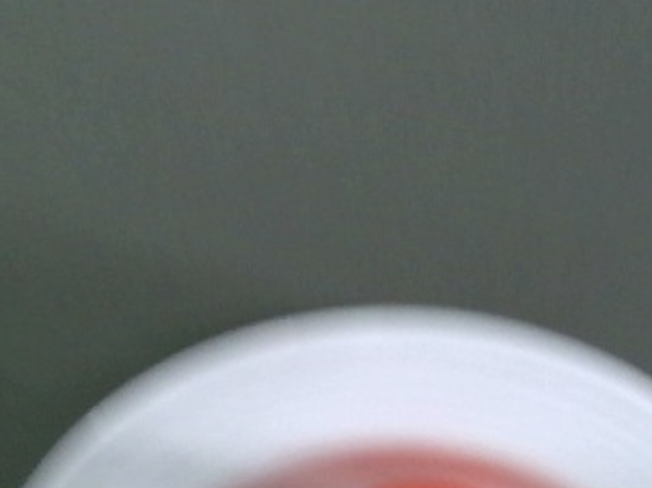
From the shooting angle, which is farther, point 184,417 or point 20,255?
point 20,255

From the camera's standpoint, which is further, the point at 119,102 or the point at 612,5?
the point at 119,102

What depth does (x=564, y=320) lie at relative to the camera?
21.0 cm

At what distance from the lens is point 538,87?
0.674ft

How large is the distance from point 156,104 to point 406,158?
67mm

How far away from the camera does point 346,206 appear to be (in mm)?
219

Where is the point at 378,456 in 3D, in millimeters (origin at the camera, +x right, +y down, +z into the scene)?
(13, 52, 206)

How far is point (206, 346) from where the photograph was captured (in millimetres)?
231

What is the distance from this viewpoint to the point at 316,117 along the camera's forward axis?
0.714 ft

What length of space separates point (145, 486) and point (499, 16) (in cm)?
14.6

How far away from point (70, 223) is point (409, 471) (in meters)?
0.112

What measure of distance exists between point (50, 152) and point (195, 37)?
50mm

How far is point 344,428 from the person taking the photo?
204 millimetres

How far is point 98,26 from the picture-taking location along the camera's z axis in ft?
0.743

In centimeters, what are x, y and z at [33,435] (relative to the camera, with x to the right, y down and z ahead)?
(-8.1, 5.4, 24.4)

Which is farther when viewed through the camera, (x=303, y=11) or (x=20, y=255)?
(x=20, y=255)

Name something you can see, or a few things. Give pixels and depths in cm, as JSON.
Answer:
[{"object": "plate", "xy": [415, 372], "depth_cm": 19.7}]

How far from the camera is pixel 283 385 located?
202mm
